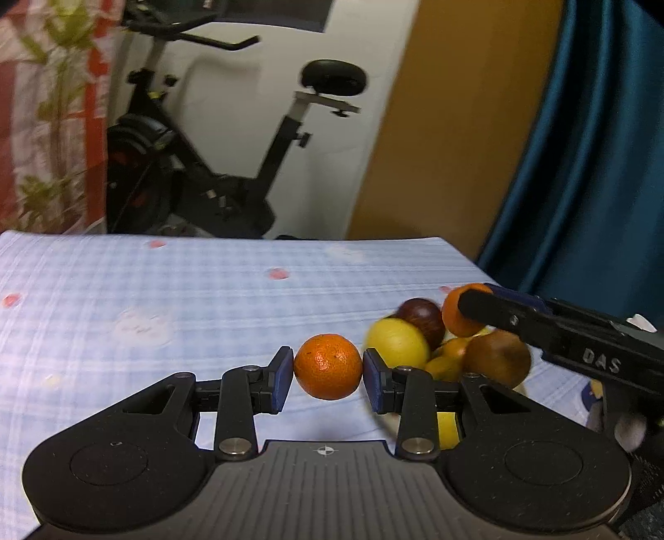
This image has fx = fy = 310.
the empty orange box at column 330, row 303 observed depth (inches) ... not in the image
pixel of the exercise bike ... column 199, row 175
camera depth of the brown-red fruit at column 496, row 357 (inches) ... 8.7
dark purple fruit (x, y) ... column 421, row 316
straight-line distance the point at column 242, row 301 to the blue checked tablecloth at column 208, row 299 (inches) ... 1.5
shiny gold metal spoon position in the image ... no shiny gold metal spoon in this image
